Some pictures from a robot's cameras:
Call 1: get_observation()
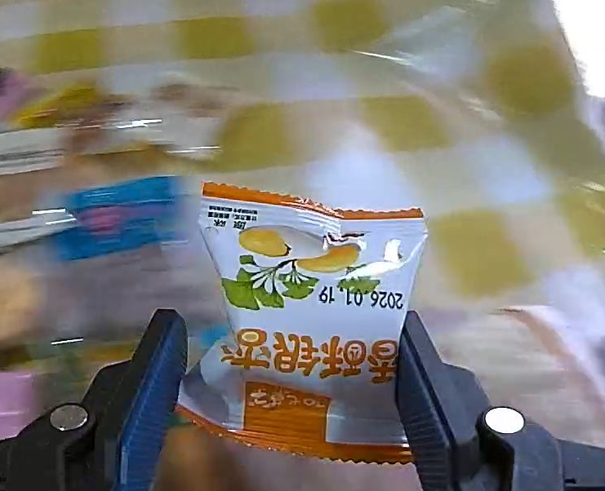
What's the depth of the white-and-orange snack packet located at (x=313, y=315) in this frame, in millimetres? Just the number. 111
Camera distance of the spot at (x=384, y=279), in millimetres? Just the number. 115
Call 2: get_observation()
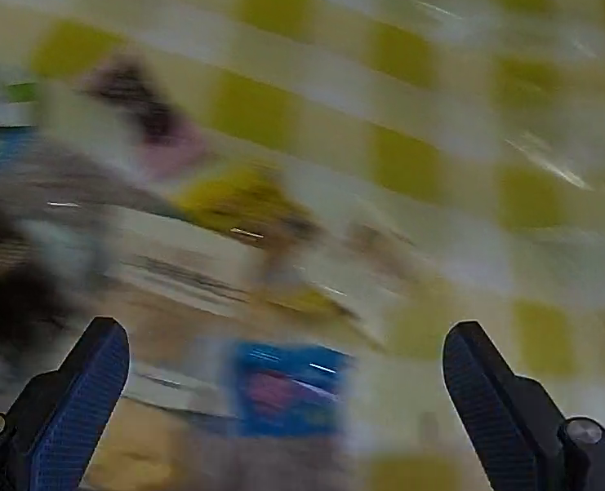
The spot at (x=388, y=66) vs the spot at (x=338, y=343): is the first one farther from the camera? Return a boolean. true
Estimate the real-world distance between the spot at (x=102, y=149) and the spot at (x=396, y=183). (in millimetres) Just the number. 185
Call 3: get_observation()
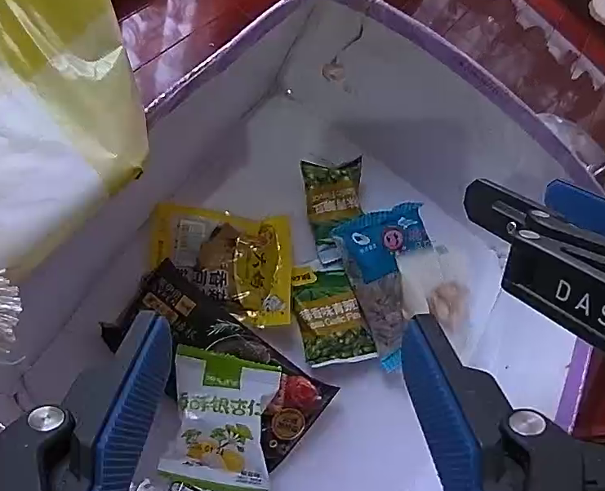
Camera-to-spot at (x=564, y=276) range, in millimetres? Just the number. 118
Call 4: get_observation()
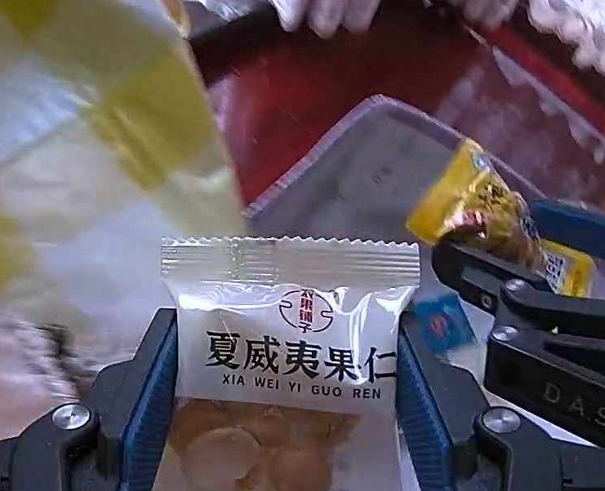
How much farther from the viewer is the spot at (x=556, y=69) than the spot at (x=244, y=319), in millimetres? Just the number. 1335
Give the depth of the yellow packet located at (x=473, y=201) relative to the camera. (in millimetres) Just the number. 168
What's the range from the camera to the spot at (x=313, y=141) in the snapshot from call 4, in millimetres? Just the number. 1048
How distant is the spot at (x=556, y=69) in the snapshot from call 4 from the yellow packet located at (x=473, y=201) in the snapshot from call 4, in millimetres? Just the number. 1592
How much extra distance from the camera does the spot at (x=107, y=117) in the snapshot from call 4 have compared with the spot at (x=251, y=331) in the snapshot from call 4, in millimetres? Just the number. 109
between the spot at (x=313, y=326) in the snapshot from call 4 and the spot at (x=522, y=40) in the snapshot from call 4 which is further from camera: spot at (x=522, y=40) in the snapshot from call 4
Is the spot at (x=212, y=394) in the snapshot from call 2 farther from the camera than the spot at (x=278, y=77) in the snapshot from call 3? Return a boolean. false
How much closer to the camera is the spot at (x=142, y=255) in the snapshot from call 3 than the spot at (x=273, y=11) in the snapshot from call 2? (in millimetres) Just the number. 59
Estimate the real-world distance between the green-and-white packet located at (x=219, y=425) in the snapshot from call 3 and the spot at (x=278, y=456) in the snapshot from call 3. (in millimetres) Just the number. 40
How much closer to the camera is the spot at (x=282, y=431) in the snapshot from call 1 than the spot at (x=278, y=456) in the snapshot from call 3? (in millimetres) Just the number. 161
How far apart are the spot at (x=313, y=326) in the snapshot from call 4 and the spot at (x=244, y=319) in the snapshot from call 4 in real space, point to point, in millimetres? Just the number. 15
